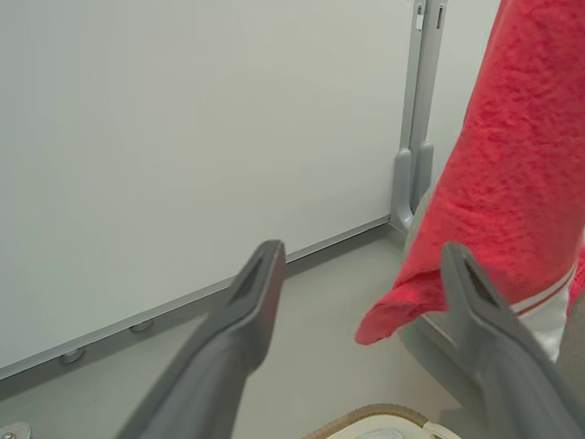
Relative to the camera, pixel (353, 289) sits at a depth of 80 cm.
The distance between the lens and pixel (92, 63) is 49 cm.
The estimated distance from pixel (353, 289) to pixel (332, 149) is 29 cm.
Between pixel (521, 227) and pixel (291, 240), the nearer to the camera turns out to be pixel (521, 227).
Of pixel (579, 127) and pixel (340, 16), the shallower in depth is pixel (579, 127).
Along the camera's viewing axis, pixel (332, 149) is 73 cm out.
